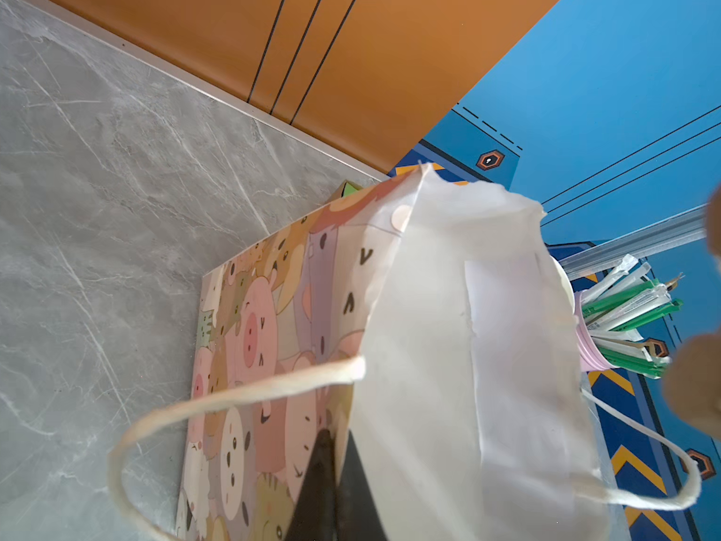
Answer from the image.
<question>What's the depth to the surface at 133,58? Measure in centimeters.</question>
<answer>about 37.4 cm</answer>
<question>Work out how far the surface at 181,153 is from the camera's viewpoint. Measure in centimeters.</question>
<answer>about 37.0 cm</answer>
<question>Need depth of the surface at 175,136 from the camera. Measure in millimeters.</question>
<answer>about 372 mm</answer>
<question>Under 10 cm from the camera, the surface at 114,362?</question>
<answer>no</answer>
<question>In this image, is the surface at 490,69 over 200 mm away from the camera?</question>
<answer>yes</answer>
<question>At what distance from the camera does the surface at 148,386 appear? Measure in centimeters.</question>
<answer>about 27.8 cm</answer>
